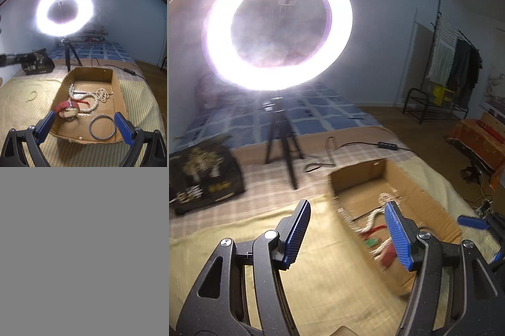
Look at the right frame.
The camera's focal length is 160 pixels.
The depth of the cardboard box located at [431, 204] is 283 mm.
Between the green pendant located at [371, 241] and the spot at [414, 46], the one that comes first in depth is the green pendant located at [371, 241].
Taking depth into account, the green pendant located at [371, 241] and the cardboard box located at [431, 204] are 145 mm apart.
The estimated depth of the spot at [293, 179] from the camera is 361 mm.
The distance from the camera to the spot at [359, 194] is 351 mm.
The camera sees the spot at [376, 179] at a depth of 392 mm.
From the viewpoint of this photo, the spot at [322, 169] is 418 mm away.
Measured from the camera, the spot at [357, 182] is 369 mm away.
